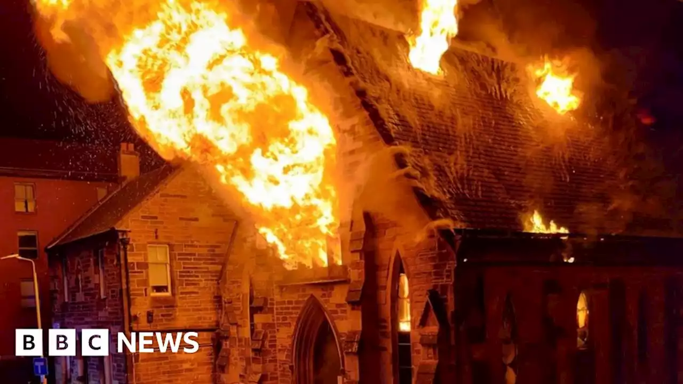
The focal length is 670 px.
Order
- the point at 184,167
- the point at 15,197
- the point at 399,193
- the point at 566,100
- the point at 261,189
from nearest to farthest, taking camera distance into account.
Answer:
the point at 399,193
the point at 261,189
the point at 566,100
the point at 184,167
the point at 15,197

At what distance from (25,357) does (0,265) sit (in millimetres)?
4489

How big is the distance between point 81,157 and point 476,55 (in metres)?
26.7

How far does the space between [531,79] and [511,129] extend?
120 inches

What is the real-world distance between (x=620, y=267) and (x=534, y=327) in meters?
3.16

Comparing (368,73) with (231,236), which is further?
(231,236)

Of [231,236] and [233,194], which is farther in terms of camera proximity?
[231,236]

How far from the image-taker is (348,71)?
1345 centimetres

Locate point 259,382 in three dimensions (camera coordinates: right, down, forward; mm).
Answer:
(-1883, 4374, 15461)

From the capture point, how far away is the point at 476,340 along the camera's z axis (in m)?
11.9

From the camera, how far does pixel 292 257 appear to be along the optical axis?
15.2 m

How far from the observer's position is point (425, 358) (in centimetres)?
1166

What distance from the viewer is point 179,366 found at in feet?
65.7

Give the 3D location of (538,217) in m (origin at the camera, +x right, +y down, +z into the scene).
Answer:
(3.91, 0.52, 13.38)

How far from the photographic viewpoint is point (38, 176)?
3186cm

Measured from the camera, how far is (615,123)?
60.2ft

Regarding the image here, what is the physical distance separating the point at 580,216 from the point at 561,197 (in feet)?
1.88

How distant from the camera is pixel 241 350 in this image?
16.9m

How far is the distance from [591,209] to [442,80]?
439 cm

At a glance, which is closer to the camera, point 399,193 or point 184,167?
point 399,193

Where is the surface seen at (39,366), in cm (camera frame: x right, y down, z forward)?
(-1075, 619, 2391)

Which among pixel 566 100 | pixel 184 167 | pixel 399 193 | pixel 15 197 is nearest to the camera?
pixel 399 193

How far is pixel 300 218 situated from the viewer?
48.2 ft
